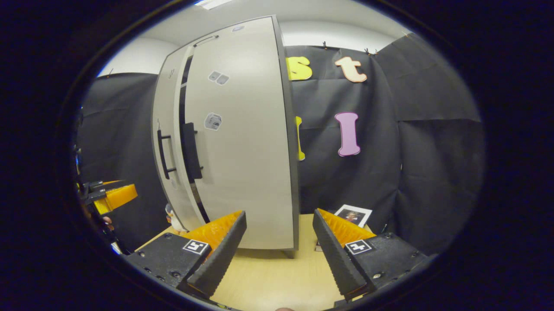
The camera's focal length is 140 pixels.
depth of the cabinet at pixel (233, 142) 311 millimeters
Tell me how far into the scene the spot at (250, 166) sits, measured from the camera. 322 millimeters
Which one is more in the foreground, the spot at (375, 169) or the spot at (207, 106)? The spot at (207, 106)
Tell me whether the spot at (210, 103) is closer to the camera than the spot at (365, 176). Yes
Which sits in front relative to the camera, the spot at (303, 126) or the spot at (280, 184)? The spot at (280, 184)
